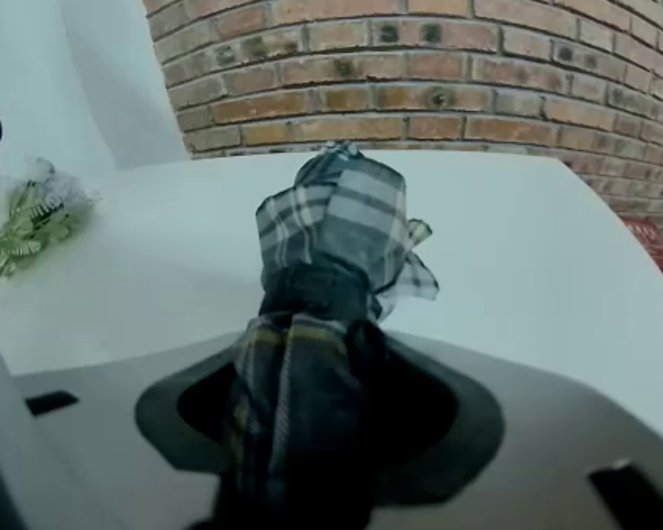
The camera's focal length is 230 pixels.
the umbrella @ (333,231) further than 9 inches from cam Nope
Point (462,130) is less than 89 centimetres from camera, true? Yep
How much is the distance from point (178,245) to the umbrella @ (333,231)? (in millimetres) 158 millimetres
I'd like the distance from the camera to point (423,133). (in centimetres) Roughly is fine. 42 centimetres
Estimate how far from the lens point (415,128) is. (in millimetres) 414 millimetres
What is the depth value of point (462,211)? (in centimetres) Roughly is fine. 18 centimetres
